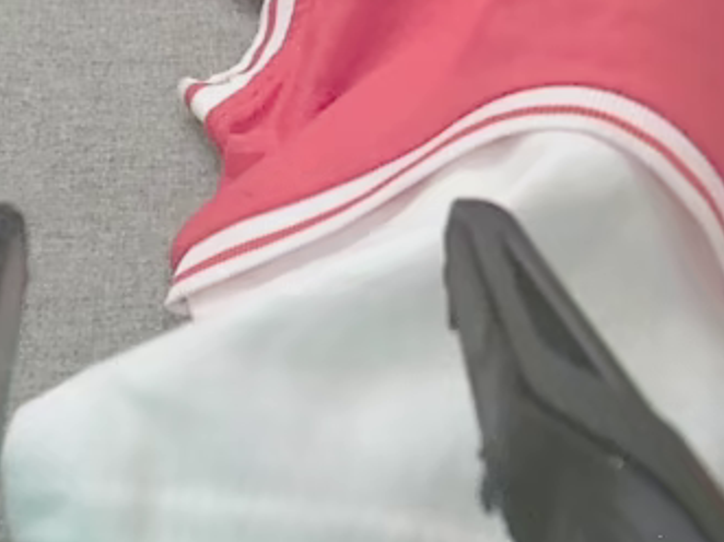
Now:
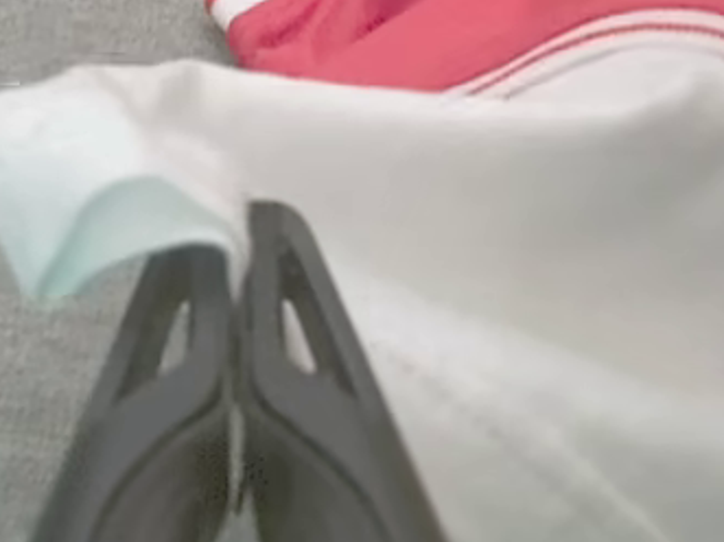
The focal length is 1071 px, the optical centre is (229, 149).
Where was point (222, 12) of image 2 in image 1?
[199, 106]
